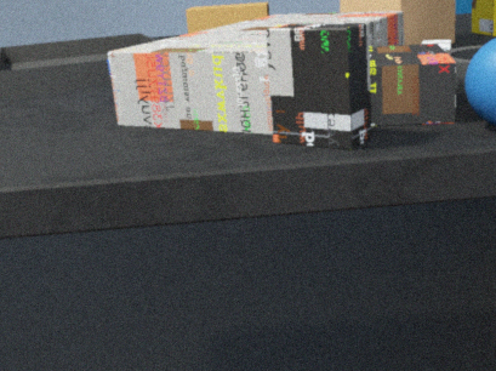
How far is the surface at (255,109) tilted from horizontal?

90°

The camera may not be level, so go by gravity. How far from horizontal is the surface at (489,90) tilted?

89°

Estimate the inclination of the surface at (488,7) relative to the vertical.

0°

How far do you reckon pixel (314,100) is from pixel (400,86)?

6.9 centimeters

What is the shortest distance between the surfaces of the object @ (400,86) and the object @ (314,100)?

2.5 centimeters

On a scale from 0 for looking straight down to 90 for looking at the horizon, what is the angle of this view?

72°

